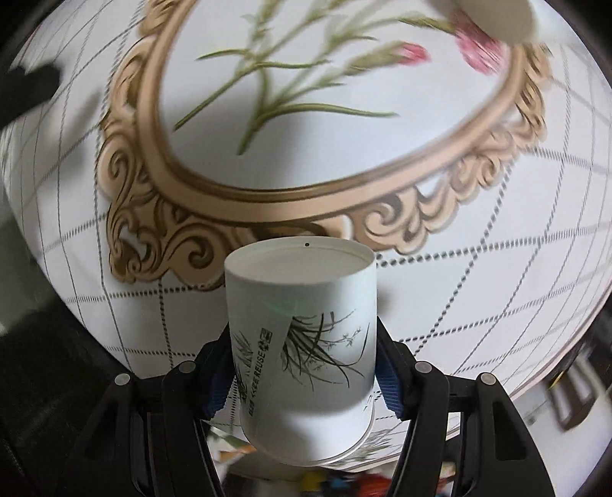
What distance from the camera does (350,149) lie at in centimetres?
9.5

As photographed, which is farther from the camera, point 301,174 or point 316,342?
point 301,174

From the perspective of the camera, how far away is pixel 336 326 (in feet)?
0.21

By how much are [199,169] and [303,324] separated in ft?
0.29

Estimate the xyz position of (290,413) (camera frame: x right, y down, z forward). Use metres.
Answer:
(-0.005, 0.054, 0.068)

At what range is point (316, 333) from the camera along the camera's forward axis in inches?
2.49

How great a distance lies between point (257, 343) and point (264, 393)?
0.067 ft

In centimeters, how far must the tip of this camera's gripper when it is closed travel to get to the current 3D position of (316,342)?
6.7

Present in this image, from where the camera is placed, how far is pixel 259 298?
63 mm

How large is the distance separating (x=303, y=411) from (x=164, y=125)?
0.14m

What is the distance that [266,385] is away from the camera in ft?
0.22

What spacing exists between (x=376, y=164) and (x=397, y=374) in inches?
3.47

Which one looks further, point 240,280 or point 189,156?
point 189,156

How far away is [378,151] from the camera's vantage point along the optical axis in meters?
0.10

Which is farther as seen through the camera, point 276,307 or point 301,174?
point 301,174

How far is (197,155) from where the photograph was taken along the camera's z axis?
9.6 centimetres

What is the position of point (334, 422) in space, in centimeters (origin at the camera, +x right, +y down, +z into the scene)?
(1.1, 6.0, 7.0)

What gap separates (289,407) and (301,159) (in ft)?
0.33

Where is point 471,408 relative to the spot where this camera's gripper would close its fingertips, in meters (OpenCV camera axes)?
(0.054, 0.014, -0.078)

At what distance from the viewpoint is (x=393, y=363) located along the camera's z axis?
0.235 feet

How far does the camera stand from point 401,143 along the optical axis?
0.09m

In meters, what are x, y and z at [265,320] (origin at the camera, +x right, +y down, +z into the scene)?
(-0.011, 0.017, 0.064)

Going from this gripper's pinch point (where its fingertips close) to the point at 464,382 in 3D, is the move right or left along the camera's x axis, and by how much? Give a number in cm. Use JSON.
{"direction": "right", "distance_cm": 5.5}
